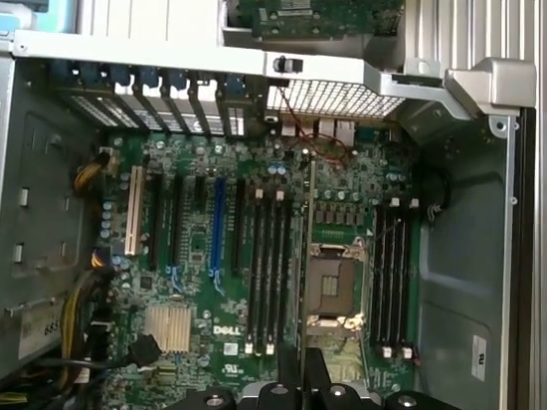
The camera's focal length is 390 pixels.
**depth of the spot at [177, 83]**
281 millimeters.

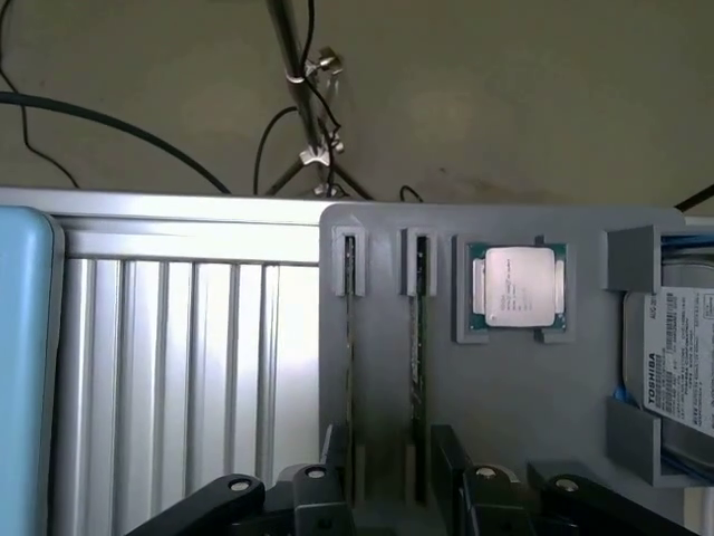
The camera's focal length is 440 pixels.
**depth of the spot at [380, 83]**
1102 millimeters.

